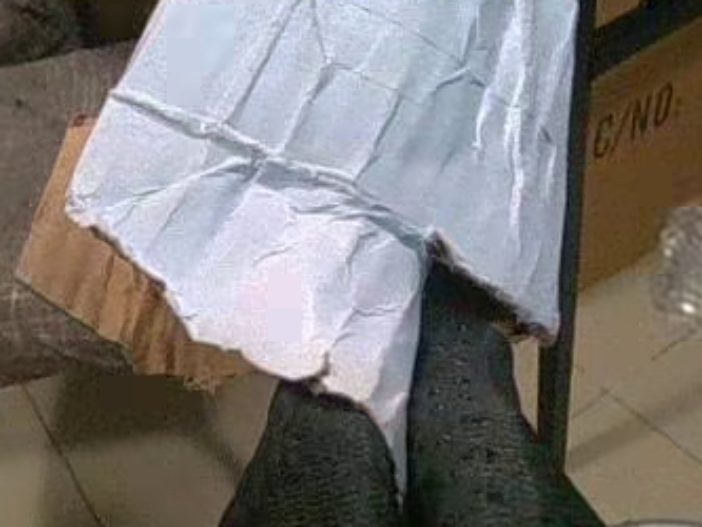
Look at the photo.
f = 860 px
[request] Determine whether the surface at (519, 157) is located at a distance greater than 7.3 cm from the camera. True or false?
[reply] true
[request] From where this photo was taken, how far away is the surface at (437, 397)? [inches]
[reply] about 3.2 in
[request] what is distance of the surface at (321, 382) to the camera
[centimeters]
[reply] about 7.9 cm
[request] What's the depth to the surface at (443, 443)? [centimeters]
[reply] about 7.5 cm
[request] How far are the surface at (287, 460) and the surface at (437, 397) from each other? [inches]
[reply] about 0.7 in
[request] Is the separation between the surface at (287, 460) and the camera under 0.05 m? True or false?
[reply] false
